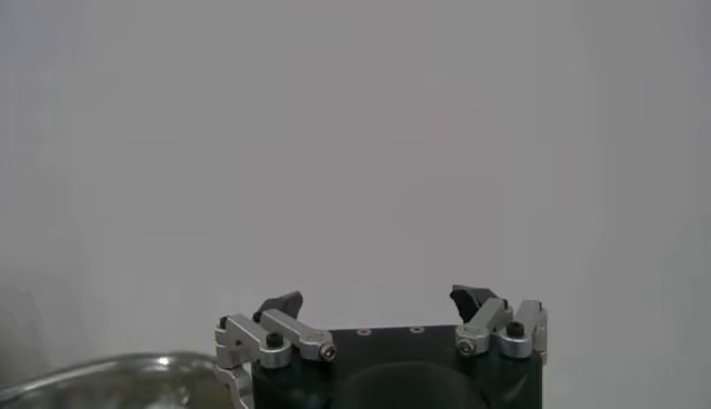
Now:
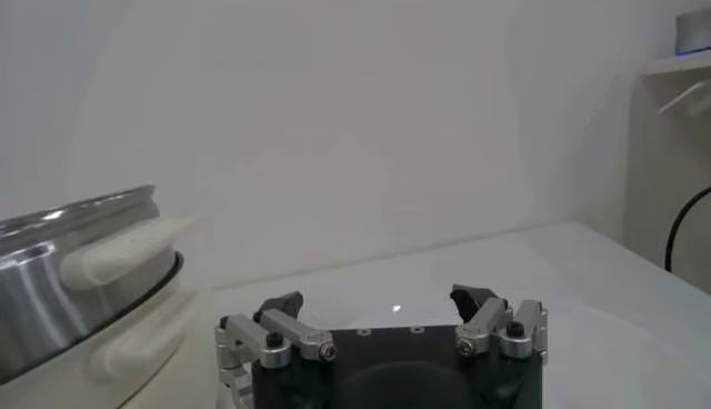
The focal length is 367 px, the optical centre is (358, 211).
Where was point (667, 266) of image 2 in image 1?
out of view
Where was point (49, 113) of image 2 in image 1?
[207, 208]
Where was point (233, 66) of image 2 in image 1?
[387, 208]
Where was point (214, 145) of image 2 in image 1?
[346, 283]
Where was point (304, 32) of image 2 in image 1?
[481, 192]
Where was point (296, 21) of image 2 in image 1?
[473, 177]
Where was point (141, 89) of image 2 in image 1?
[289, 208]
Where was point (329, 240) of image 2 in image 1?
out of view
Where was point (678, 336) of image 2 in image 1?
out of view
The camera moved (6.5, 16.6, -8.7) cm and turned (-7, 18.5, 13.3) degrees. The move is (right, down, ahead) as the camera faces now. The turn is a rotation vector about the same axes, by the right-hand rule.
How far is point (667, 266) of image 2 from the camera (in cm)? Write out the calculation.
In image 1: out of view, so can't triangulate
Depth ≈ 44.1 cm
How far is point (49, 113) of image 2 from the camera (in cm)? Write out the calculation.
In image 1: (207, 208)
Lens distortion: small
Corrected for the turn = (207, 208) rotated by (7, -18.5, -13.3) degrees = (40, 216)
Disparity in y = 216 − 113 = 103 px
Pixels from centre = 216 − 211 = 5 px
Depth = (focal length × move down − pixels from centre × move ahead) ÷ disparity = (367 × 16.6 − 5 × (-8.7)) ÷ 103 = (6092.2 − (-43.5)) ÷ 103 = 6135.7 ÷ 103 = 59.6 cm
